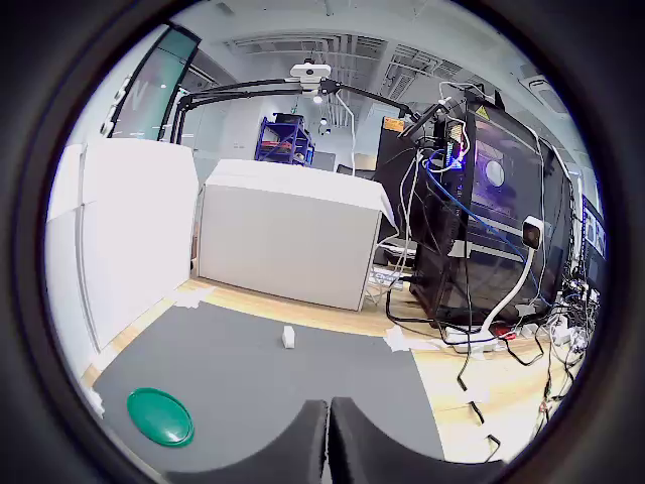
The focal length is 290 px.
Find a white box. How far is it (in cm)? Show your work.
Pixel: (287, 243)
Edges: (278, 295), (303, 168)
Span in pixels = sqrt((303 - 278)**2 + (295 - 168)**2) = 129 px
True span ~ 24.8 cm
Depth = focal length * true span / span in pixels = 290 * 24.8 / 129 = 55.8 cm
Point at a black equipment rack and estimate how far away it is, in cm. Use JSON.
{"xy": [484, 232], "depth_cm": 45.8}
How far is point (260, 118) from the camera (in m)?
4.202
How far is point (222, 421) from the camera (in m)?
0.199
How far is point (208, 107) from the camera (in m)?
3.668
